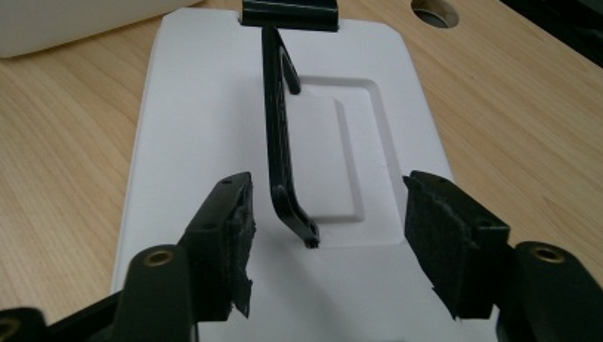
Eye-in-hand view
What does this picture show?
It shows a black two-fingered gripper over a white panel with a black bracket-shaped piece on it, on a wood-grain table.
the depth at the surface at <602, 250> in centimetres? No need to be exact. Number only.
21
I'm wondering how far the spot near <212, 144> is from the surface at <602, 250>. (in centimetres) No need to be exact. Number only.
26
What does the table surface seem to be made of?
It looks like light-coloured wood or a wood-effect laminate.
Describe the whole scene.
A white panel with rounded corners and a raised, stepped rectangular area lies on a light wood-grain table. A glossy black bracket-shaped piece stretches along the middle of the panel, near another black part at its top edge. Two black gripper fingers reach in from the lower left and right, and part of another pale object shows at the top left.
